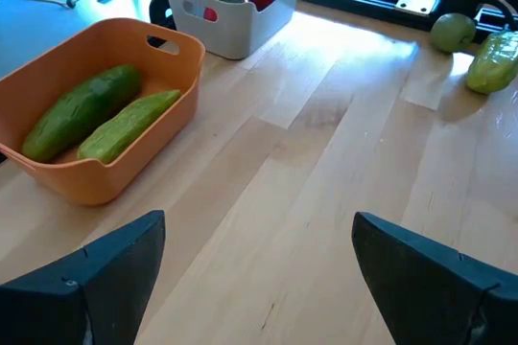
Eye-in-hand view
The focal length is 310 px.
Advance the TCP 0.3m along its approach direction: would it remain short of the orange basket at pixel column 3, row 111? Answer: No.
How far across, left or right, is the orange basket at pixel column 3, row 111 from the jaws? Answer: 0.227m to the left to line up with the orange basket at pixel column 3, row 111.
